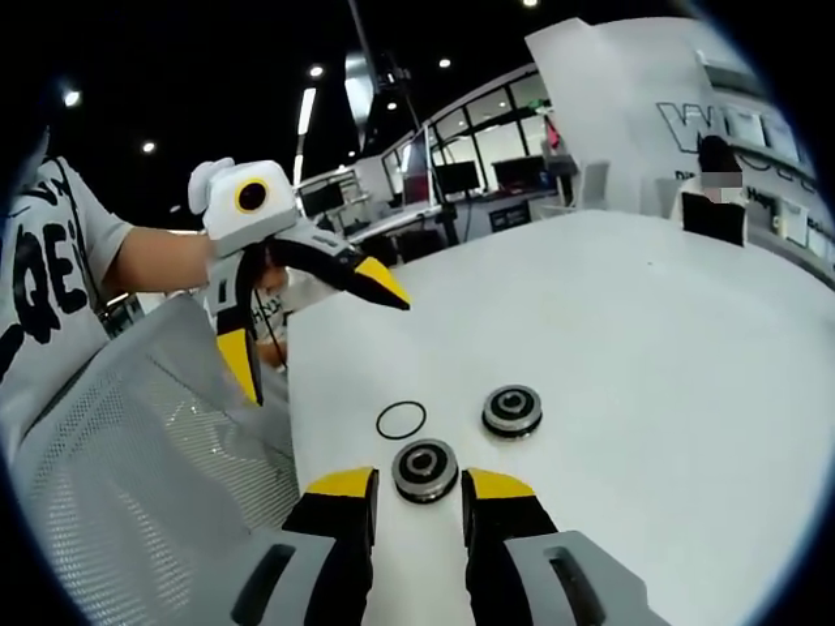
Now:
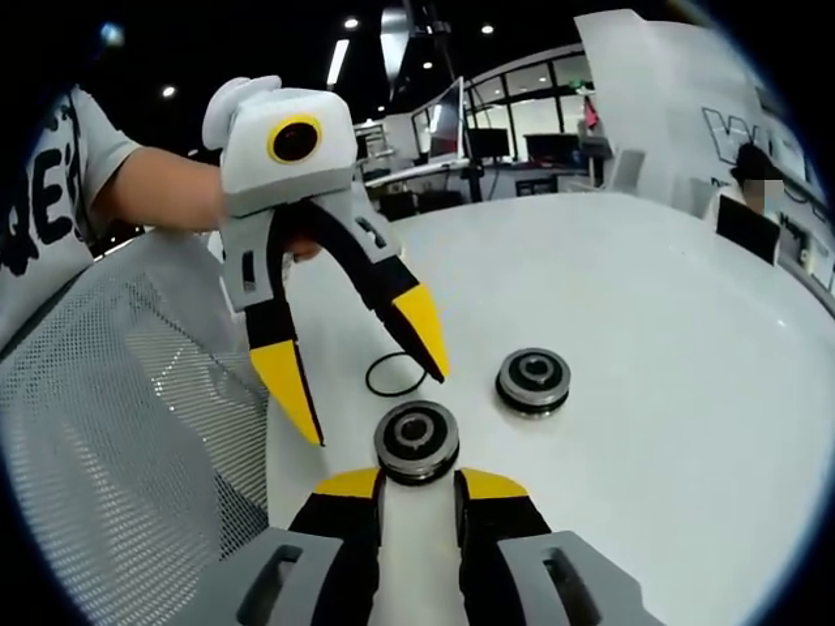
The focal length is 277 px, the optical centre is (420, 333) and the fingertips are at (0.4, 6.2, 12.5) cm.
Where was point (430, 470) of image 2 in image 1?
[437, 490]
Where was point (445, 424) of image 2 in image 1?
[445, 454]
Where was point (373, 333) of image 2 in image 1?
[375, 383]
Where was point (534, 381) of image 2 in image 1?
[511, 412]
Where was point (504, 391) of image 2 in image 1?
[488, 423]
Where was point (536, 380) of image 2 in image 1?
[513, 411]
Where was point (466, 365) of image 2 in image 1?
[457, 405]
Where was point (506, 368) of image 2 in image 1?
[489, 404]
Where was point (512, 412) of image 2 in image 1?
[497, 438]
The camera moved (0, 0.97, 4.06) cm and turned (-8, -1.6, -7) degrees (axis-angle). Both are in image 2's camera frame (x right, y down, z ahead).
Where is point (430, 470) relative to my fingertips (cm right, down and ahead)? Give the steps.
Match in image 1: (437, 490)
Lens distortion: too large to triangulate
Depth by eye ≈ 11.5 cm
Right of the camera ≈ 0.5 cm
Down from the camera ≈ 6.2 cm
From the fingertips = (right, down, depth) − fingertips = (0.5, 6.2, 11.5) − (0.4, 6.2, 12.5) = (0.1, 0.0, -1.0) cm
Between the fingers? yes
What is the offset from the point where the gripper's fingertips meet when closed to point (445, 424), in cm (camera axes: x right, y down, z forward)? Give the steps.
Match in image 1: (445, 454)
Lens distortion: too large to triangulate
Depth by eye ≈ 13.1 cm
Right of the camera ≈ 1.2 cm
Down from the camera ≈ 4.5 cm
From the fingertips = (right, down, depth) − fingertips = (1.2, 4.5, 13.1) − (0.4, 6.2, 12.5) = (0.8, -1.7, 0.6) cm
Between the fingers? maybe
